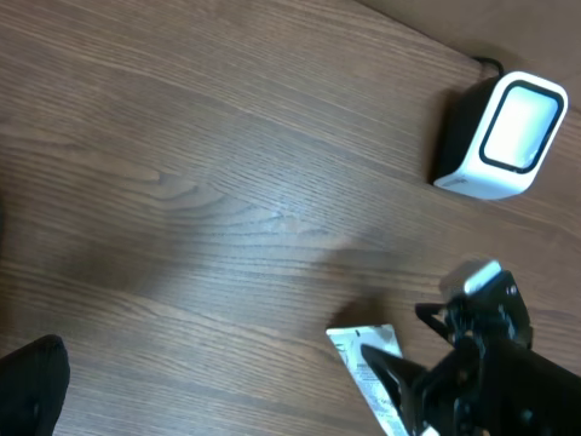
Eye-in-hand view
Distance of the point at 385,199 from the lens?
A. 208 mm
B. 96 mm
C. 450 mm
C
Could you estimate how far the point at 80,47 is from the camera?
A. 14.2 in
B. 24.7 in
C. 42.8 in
A
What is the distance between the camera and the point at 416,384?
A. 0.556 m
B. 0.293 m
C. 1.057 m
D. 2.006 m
B
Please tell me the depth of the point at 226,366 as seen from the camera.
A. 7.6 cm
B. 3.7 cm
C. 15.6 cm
A
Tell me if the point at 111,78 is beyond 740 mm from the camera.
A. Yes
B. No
B
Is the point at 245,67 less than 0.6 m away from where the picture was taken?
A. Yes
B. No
A
